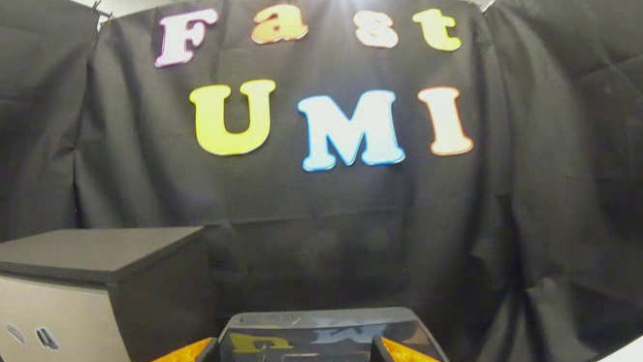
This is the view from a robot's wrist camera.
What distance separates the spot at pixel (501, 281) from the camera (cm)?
104.0 centimeters.
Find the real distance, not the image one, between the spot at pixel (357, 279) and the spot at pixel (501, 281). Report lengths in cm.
Roughly 58.7 centimeters in a straight line.
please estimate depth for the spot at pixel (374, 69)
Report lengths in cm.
Estimated at 116.4 centimeters.
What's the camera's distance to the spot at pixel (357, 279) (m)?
Depth: 1.061 meters.
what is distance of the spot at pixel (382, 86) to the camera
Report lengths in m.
Around 1.153 meters.
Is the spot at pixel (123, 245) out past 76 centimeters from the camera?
no
